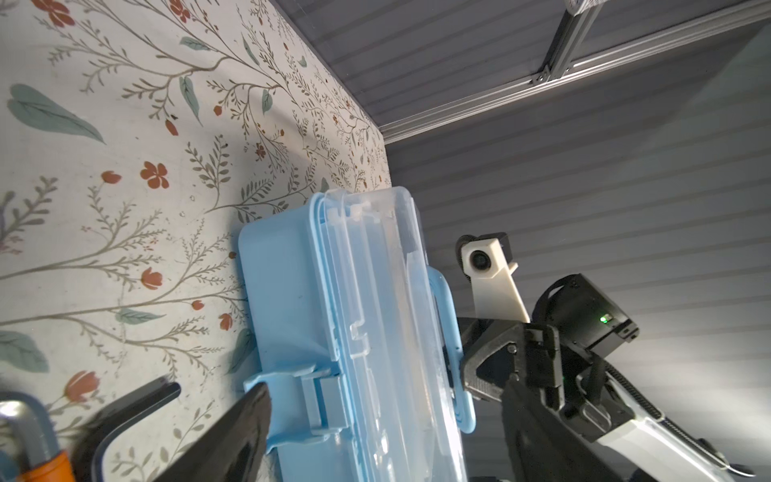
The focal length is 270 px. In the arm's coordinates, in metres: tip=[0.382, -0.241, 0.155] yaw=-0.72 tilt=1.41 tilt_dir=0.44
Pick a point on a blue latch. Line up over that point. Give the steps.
Blue latch: at (308, 397)
Spot straight below the gripper: (138, 421)
Error right in the picture ≈ 0.059 m
Error up in the picture ≈ 0.016 m
Picture right, in the arm's axes = (cos(yaw), sin(yaw)) = (cos(-0.72), sin(-0.72)) = (0.752, -0.659)
Picture up, in the arm's axes = (-sin(yaw), cos(yaw)) = (0.659, 0.752)
Move = error right * picture right + error up * picture up = 0.059 * (0.752, -0.659) + 0.016 * (0.659, 0.752) = (0.055, -0.027) m
New position = tip + move = (0.382, -0.241) + (0.055, -0.027) = (0.437, -0.268) m
Length of the move = sqrt(0.055^2 + (-0.027)^2) = 0.061 m
Lined up before moving (within 0.02 m)? 0.061 >= 0.02, so no
